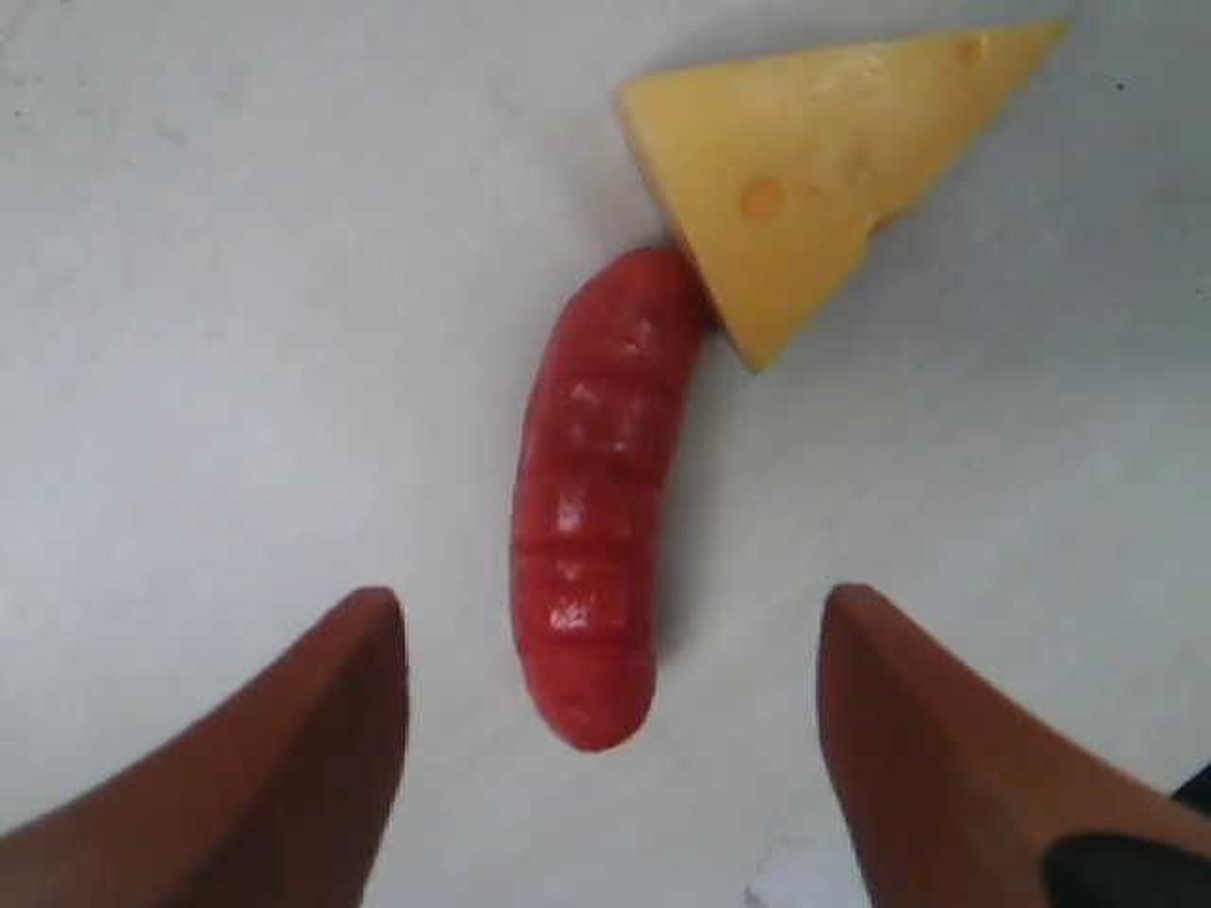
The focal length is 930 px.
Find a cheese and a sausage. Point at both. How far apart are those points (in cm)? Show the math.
Cheese: at (812, 171), depth ~ 14.7 cm
Sausage: at (596, 511), depth ~ 16.1 cm
Offset across the image ~ 6.5 cm
Depth offset = 16.1 - 14.7 = 1.4 cm
Distance = sqrt(offset across the image**2 + depth offset**2) = sqrt(6.5**2 + 1.4**2) = 6.6 cm
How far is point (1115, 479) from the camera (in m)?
0.20
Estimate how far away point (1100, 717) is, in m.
0.21
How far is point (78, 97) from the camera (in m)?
0.17
